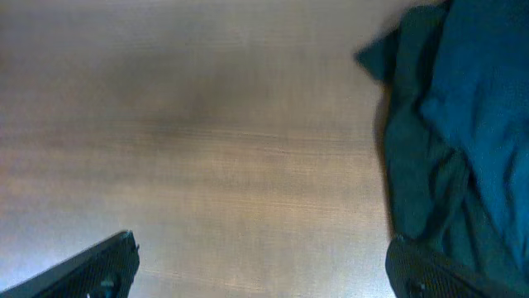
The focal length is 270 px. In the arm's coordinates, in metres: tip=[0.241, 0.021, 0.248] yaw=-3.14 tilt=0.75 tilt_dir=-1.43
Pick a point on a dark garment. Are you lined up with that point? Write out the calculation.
Dark garment: pixel (438, 212)
Going straight down, the gripper lands at: (288, 238)
Error right in the image ≈ 0.171 m
Error up in the image ≈ 0.030 m
Image right, in the arm's axes = (cos(yaw), sin(yaw)) = (cos(-3.14), sin(-3.14)) = (-1.000, -0.002)
Image up, in the arm's axes = (-sin(yaw), cos(yaw)) = (0.002, -1.000)
Move = error right × image right + error up × image up = 0.171 × (-1.000, -0.002) + 0.030 × (0.002, -1.000) = (-0.171, -0.030) m
New position = tip + move = (0.241, 0.021) + (-0.171, -0.030) = (0.070, -0.009) m
Length of the move = √((-0.171)² + (-0.030)²) = 0.174 m
Lined up (within 0.02 m)? 0.174 ≥ 0.02, so no
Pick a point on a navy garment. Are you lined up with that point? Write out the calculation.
Navy garment: pixel (474, 108)
Going straight down, the gripper lands at: (288, 238)
Error right in the image ≈ 0.219 m
Error up in the image ≈ 0.144 m
Image right, in the arm's axes = (cos(yaw), sin(yaw)) = (cos(-3.14), sin(-3.14)) = (-1.000, -0.002)
Image up, in the arm's axes = (-sin(yaw), cos(yaw)) = (0.002, -1.000)
Move = error right × image right + error up × image up = 0.219 × (-1.000, -0.002) + 0.144 × (0.002, -1.000) = (-0.219, -0.144) m
New position = tip + move = (0.241, 0.021) + (-0.219, -0.144) = (0.022, -0.123) m
Length of the move = √((-0.219)² + (-0.144)²) = 0.262 m
Lined up (within 0.02 m)? 0.262 ≥ 0.02, so no
